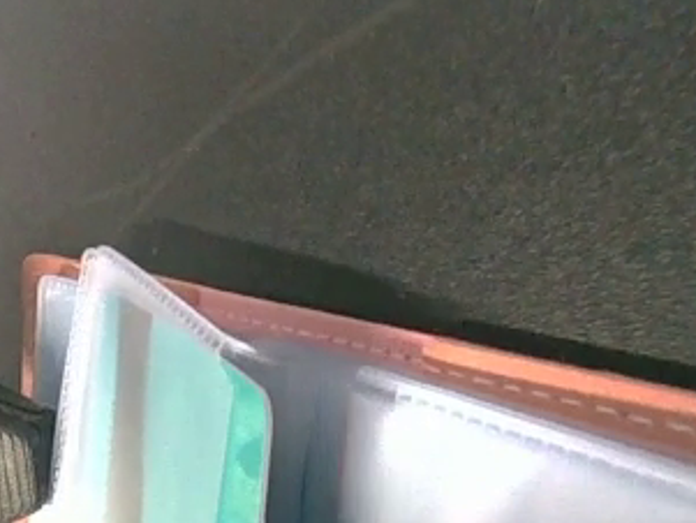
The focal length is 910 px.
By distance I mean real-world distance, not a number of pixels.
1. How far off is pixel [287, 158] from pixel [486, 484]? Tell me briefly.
The distance separating pixel [486, 484] and pixel [287, 158] is roughly 5 cm.
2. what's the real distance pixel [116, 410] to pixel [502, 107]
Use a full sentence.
Pixel [502, 107] lies at a distance from pixel [116, 410] of about 8 cm.
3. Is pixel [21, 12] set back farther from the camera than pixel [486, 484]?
yes
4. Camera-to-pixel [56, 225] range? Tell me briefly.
Pixel [56, 225] is at a depth of 16 cm.
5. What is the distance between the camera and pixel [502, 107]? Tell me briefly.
Along the camera's viewing axis, pixel [502, 107] is 9 cm out.
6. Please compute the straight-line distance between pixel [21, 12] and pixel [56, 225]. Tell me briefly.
The straight-line distance between pixel [21, 12] and pixel [56, 225] is 5 cm.
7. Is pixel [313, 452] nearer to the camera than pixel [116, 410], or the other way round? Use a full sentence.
For pixel [116, 410] versus pixel [313, 452], closer to the camera is pixel [313, 452].
